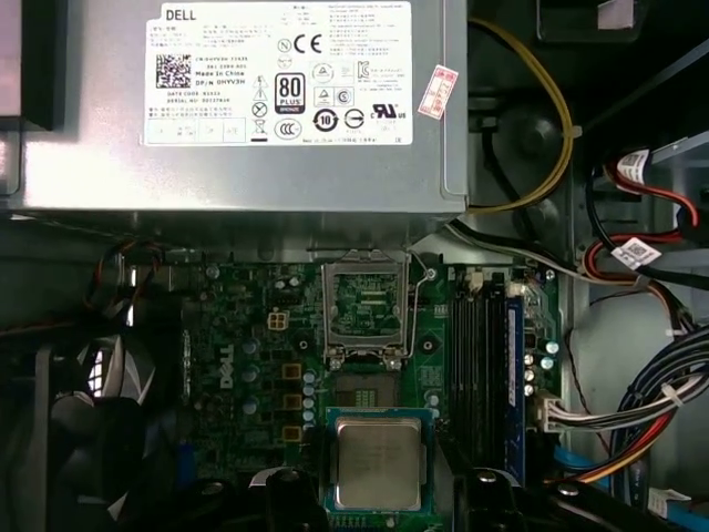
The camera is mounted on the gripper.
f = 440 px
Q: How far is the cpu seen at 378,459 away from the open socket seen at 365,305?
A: 121mm
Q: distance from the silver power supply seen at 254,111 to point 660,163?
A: 194mm
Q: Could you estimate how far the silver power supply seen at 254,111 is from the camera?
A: 126mm
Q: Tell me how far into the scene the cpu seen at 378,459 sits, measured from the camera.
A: 154mm
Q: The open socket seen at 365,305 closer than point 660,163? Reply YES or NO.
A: NO
